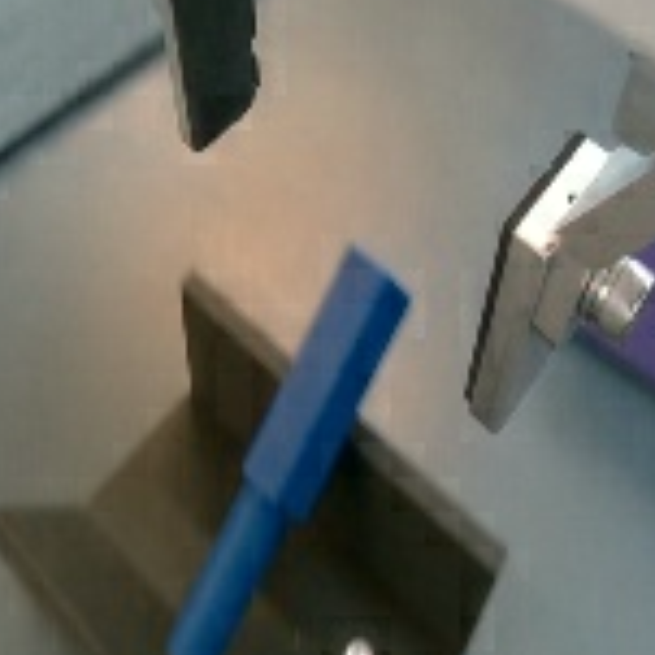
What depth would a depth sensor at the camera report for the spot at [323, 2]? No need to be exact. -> 42cm
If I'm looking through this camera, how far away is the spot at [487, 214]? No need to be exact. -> 33cm
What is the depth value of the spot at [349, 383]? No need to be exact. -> 18cm
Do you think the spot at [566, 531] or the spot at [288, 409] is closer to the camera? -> The spot at [288, 409]
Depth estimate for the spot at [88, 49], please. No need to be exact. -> 35cm
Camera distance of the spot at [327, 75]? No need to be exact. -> 38cm
